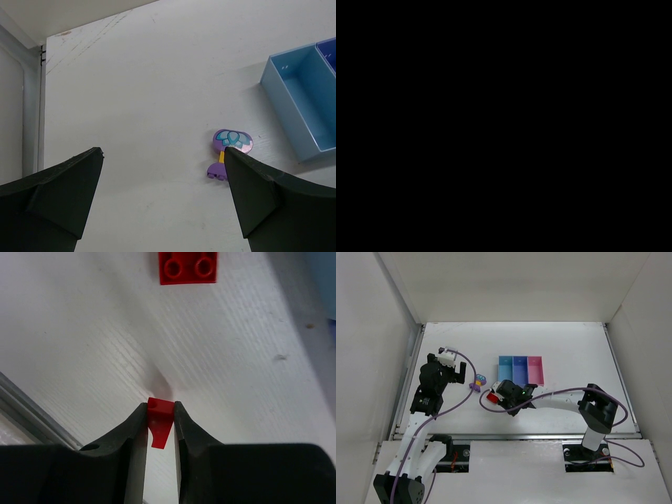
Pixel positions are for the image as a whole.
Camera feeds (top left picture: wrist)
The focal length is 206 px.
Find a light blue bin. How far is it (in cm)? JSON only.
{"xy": [304, 105], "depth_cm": 36.0}
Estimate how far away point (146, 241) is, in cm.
32.6
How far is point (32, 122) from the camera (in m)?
0.538
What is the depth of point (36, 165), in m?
0.462
